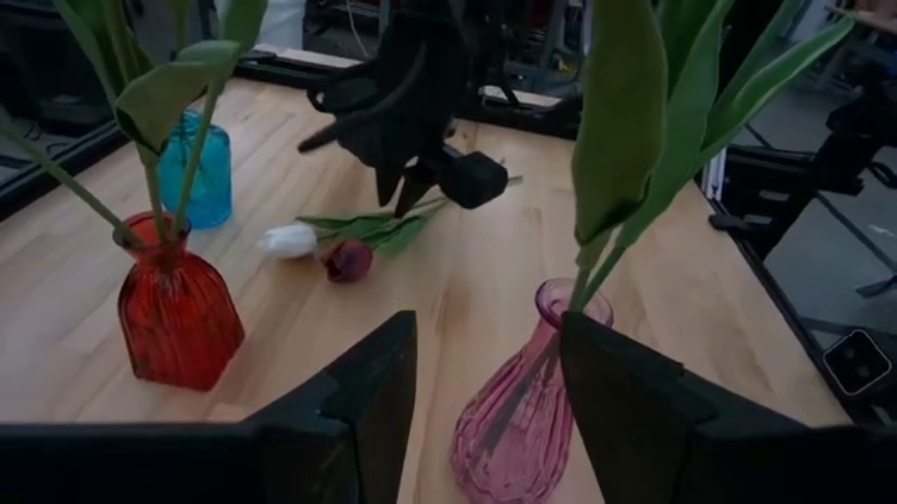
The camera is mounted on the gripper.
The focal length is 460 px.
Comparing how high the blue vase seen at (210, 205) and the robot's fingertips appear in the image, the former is higher.
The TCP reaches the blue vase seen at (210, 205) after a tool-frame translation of 0.232 m to the left, 0.042 m down and 0.309 m forward.
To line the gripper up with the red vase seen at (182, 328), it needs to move 0.176 m to the left.
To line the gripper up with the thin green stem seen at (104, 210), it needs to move 0.187 m to the left.
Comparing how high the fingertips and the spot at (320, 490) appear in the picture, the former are higher.
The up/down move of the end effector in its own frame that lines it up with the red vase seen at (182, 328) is 0.081 m down.
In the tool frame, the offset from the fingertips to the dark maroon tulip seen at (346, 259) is 0.099 m to the left, 0.078 m down and 0.262 m forward.
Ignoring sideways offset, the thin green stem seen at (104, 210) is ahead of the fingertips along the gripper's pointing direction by 0.125 m.
